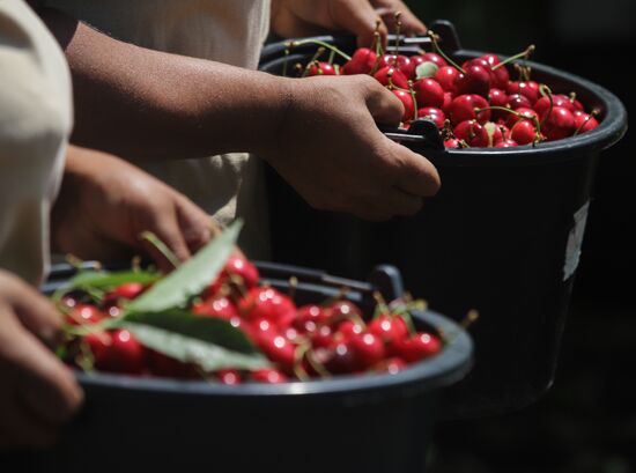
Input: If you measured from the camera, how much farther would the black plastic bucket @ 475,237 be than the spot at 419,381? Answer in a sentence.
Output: How much farther the black plastic bucket @ 475,237 is than the spot at 419,381 from the camera: 0.49 meters.
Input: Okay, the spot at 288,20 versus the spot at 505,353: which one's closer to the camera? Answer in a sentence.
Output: Between the spot at 288,20 and the spot at 505,353, the lens is nearest to the spot at 505,353.
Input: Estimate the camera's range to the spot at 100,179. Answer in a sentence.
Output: The spot at 100,179 is at a depth of 1.39 meters.
